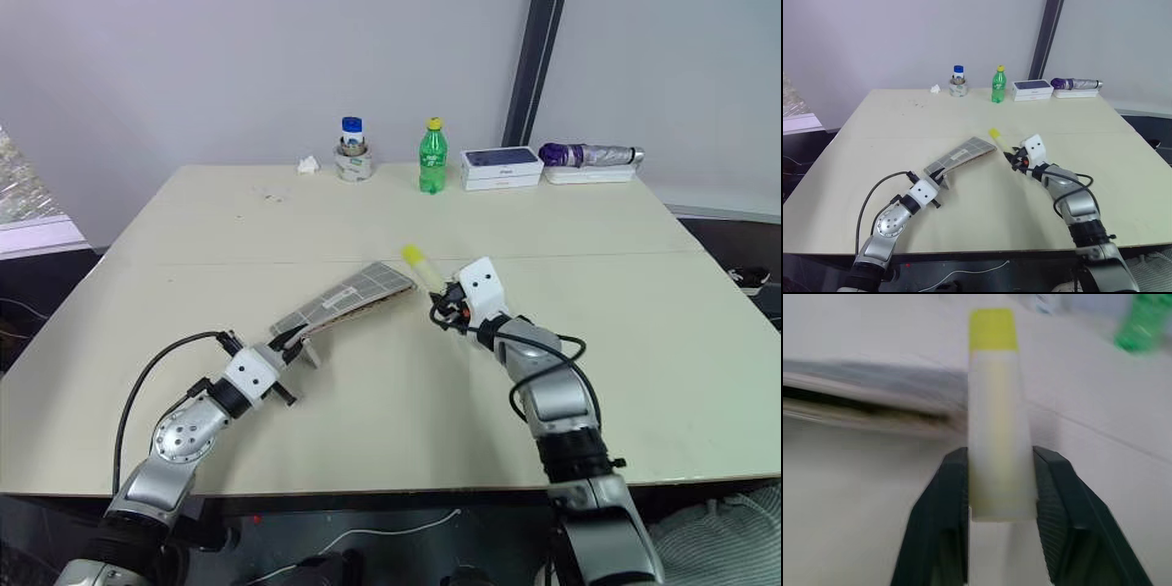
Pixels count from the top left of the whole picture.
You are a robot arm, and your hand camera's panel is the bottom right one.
[INFO] breadth of the highlighter at column 997, row 415: 2.3 centimeters.
[INFO] the highlighter at column 997, row 415 z-depth: 9.4 centimeters.
